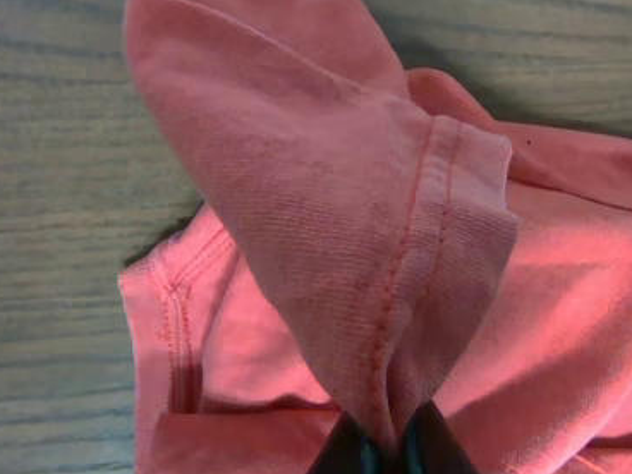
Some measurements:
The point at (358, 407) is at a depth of 8.6 centimetres.
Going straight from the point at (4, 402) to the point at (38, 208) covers 7.4 centimetres.
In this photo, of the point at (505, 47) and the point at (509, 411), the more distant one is the point at (505, 47).
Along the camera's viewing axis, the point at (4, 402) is 22.8 centimetres out.
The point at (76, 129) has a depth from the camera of 23.0 centimetres.
